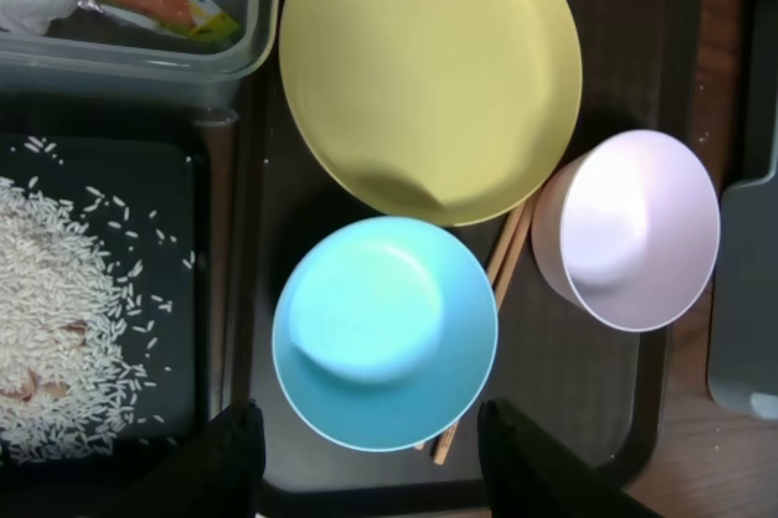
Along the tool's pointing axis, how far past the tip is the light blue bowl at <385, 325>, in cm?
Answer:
16.8 centimeters.
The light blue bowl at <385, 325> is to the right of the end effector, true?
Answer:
Yes.
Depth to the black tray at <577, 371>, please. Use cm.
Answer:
32.8 centimeters.
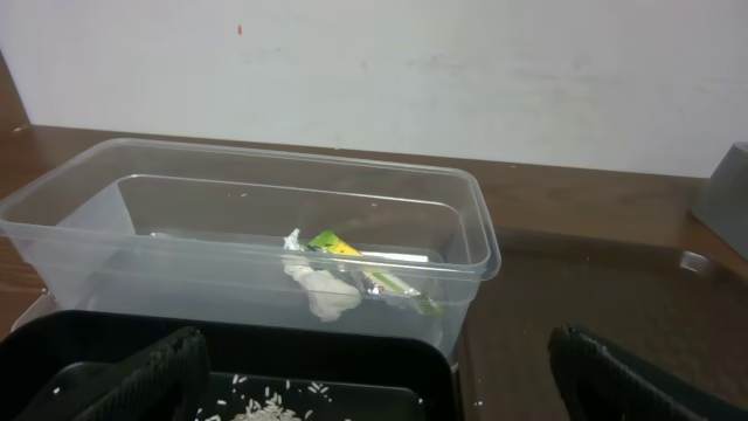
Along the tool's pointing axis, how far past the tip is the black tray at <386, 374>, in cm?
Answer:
11.3 centimeters.
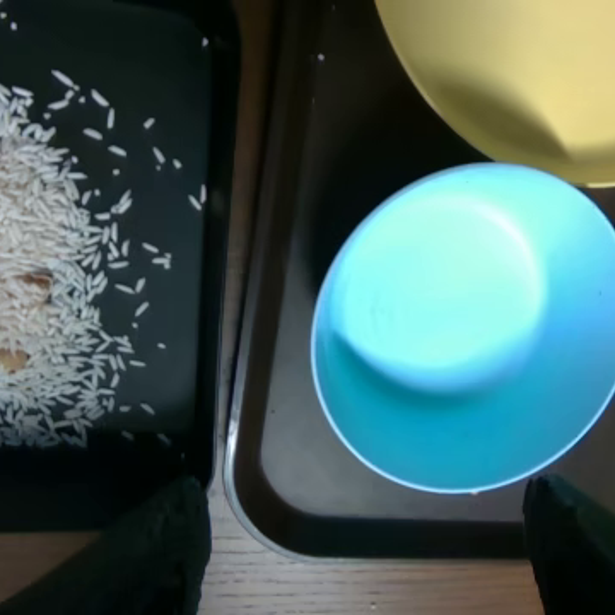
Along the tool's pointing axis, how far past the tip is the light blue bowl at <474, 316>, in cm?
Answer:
14.3 centimeters.
